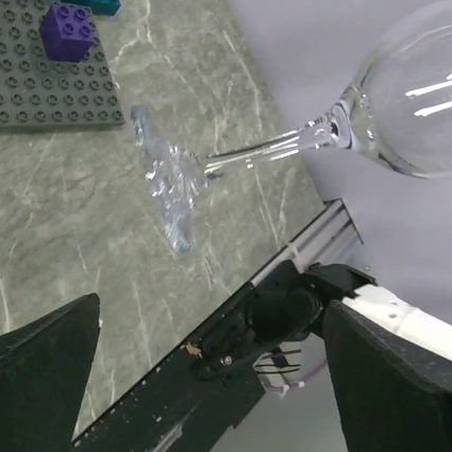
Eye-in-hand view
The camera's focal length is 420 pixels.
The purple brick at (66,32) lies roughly 339 mm from the fingertips.
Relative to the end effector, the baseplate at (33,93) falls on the left.
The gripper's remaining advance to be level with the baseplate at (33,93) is 274 mm.
